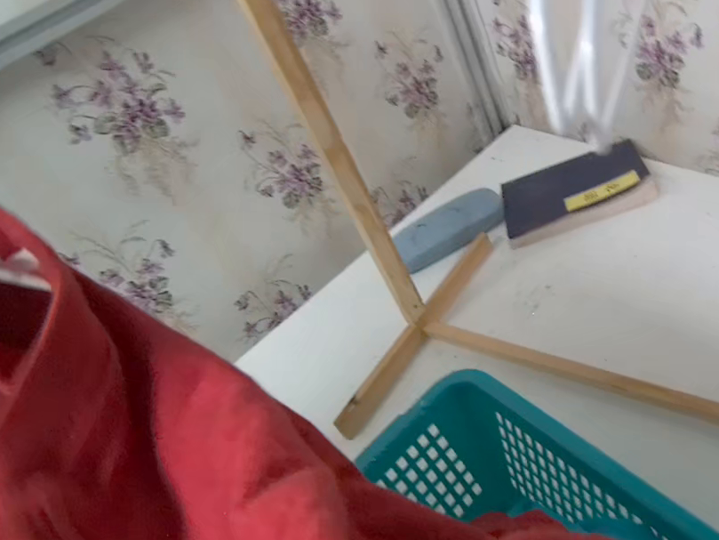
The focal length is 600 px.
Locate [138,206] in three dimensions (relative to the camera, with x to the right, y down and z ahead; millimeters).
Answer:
(-243, -69, 778)

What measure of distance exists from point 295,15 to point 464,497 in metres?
0.59

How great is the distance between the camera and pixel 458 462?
1.538 feet

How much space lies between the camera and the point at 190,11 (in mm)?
741

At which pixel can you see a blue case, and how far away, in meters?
[443, 229], 0.748 meters

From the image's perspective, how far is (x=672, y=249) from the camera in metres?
0.58

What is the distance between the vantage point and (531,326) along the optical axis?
1.971 ft

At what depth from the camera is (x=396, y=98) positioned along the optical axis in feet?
2.91

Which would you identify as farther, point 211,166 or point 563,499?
point 211,166

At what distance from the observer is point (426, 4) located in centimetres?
86.6

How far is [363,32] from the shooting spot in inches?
32.94

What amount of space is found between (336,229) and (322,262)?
4.9 centimetres

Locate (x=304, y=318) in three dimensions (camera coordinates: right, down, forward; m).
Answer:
(-0.060, 0.056, 0.804)

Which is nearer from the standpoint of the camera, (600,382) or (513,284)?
(600,382)

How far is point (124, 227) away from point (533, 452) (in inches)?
21.94

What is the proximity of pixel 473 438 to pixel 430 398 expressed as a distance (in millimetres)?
47

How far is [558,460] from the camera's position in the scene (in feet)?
1.25

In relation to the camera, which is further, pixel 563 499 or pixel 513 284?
pixel 513 284

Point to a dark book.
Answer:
[567,193]
